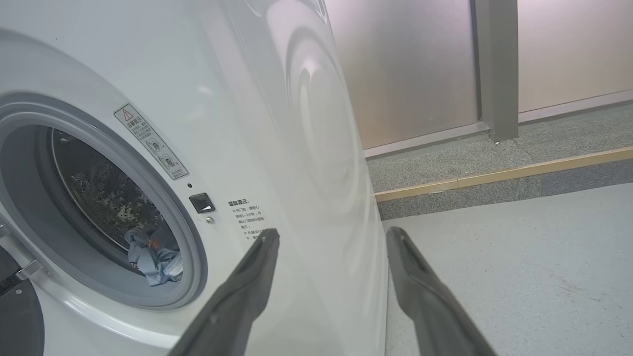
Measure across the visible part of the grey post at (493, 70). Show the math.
Real size ~ 12.7 cm
Endpoints: (479, 71), (517, 70)
Size in the image = sqrt((517 - 479)**2 + (71 - 70)**2) = 38 px
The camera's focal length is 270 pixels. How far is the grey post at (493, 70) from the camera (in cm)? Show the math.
Distance = focal length * real size / size in the image = 270 * 12.7 / 38 = 90.2 cm
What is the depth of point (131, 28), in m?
0.201
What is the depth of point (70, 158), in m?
0.439
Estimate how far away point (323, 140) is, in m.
0.395
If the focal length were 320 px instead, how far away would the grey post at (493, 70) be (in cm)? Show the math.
Distance = focal length * real size / size in the image = 320 * 12.7 / 38 = 106.9 cm
